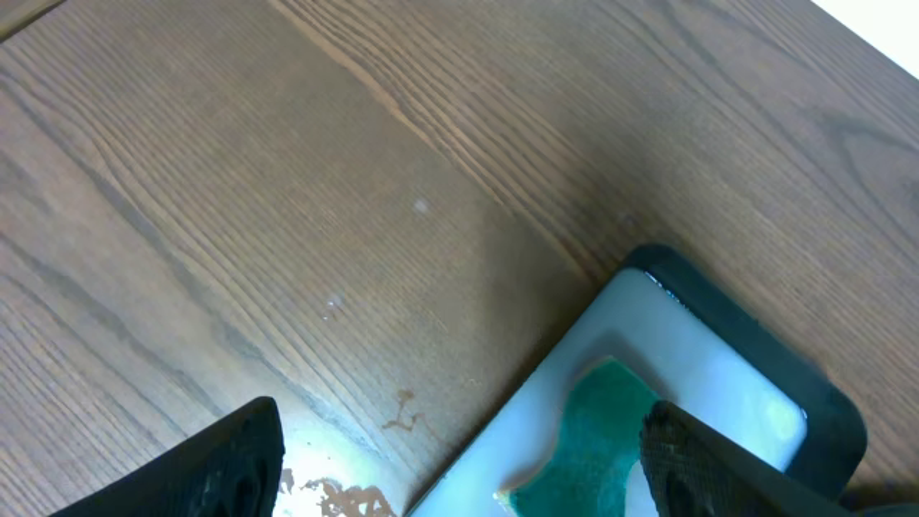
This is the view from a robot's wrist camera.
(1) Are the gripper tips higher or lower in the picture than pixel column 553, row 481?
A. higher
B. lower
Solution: A
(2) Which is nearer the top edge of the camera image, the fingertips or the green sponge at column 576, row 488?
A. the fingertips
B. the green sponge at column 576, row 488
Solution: A
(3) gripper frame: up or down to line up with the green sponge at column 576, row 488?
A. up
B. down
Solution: B
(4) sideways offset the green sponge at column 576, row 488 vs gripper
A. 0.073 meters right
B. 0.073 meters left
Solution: A
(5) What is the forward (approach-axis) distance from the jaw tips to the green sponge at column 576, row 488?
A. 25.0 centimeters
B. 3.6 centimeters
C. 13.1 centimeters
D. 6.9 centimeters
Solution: C
